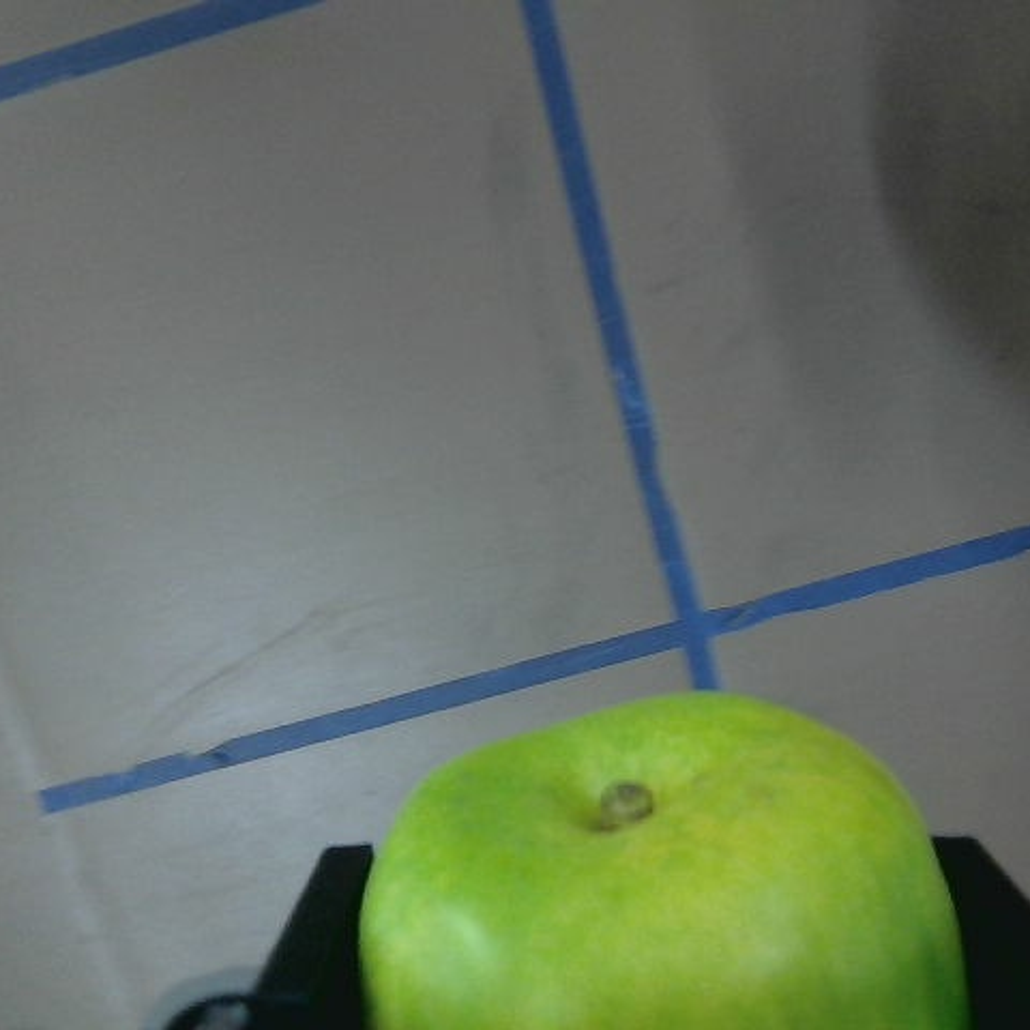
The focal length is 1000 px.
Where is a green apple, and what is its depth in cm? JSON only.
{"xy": [674, 859], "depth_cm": 12.9}
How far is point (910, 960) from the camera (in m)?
0.128
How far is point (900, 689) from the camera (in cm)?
36.6
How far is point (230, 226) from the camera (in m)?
0.326
